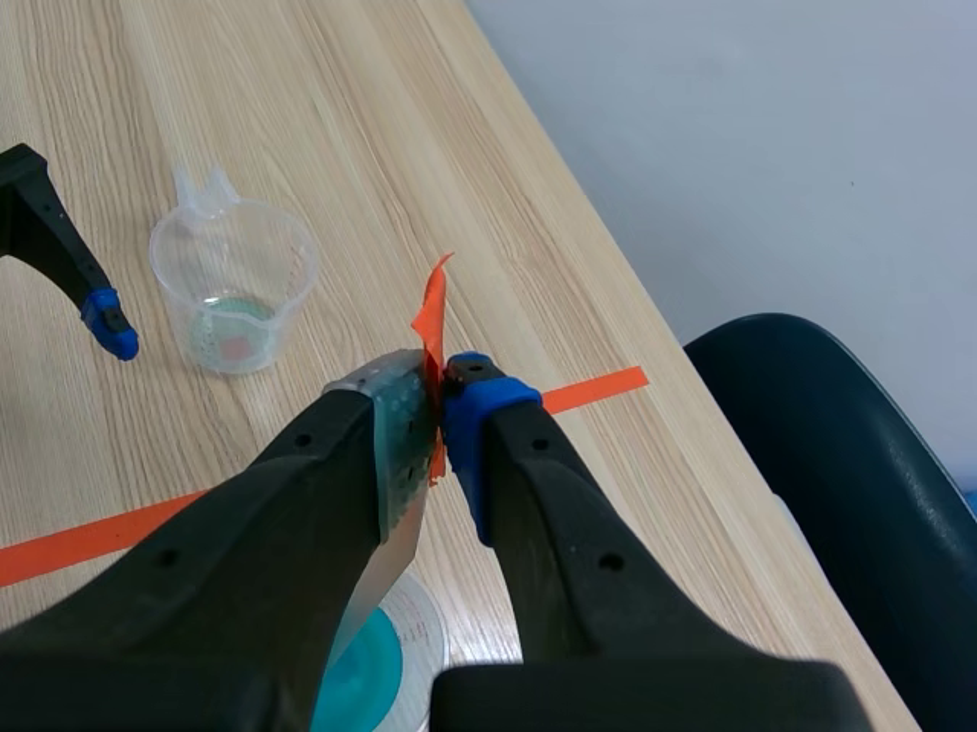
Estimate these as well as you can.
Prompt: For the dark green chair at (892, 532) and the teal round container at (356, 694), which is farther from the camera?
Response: the dark green chair

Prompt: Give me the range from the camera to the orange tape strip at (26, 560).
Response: 12.2 inches

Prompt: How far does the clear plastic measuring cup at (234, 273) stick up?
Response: 3.5 inches

